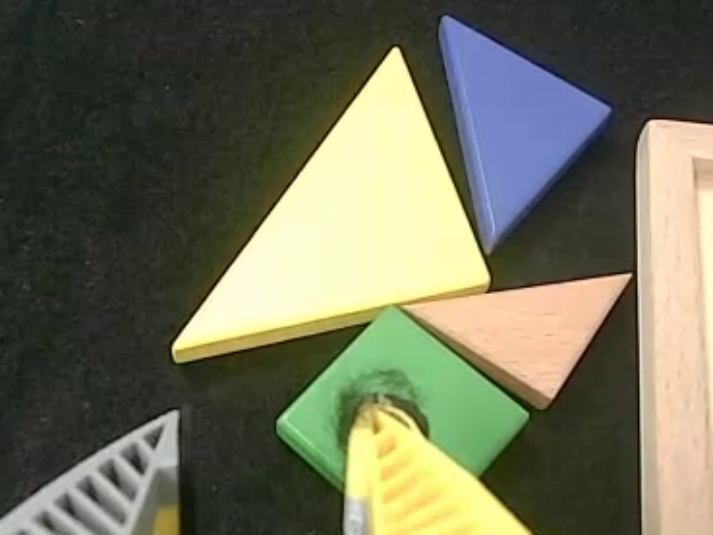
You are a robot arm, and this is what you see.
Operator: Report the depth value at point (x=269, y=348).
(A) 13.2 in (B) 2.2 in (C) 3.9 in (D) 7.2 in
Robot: (D)
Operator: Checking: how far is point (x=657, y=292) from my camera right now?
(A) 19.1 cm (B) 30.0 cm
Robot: (A)
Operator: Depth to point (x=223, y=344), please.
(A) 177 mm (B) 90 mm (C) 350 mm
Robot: (A)
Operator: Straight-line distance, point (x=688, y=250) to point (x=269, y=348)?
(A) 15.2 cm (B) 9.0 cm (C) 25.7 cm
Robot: (B)
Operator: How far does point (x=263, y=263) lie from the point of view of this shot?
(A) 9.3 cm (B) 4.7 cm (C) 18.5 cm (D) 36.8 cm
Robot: (C)
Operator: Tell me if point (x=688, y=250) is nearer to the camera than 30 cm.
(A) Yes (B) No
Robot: (A)
